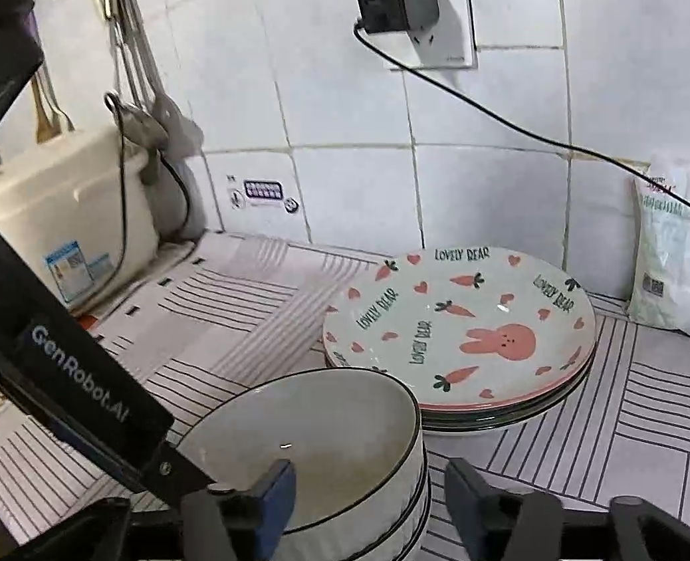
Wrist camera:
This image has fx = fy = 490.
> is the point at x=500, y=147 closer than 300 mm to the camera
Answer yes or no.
no
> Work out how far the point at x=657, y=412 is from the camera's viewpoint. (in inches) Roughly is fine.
11
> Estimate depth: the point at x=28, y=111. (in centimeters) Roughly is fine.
82
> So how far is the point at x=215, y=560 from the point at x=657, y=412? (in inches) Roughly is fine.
13
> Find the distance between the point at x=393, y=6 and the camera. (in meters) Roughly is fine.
0.33
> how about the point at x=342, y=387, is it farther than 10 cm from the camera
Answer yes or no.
yes
